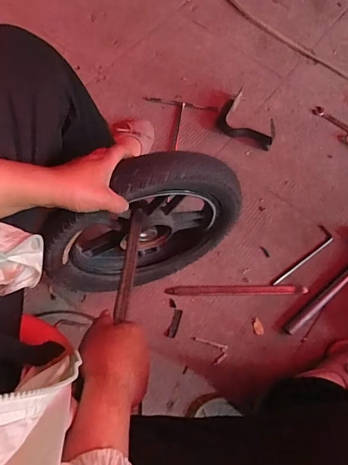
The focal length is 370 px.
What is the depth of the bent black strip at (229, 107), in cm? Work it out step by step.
Edge pixels: (224, 103), (270, 149)
Real size ~ 16.3 cm
Size in pixels = sqrt((270 - 224)**2 + (149 - 103)**2) = 65 px
Depth = focal length * real size / size in pixels = 370 * 16.3 / 65 = 92.8 cm
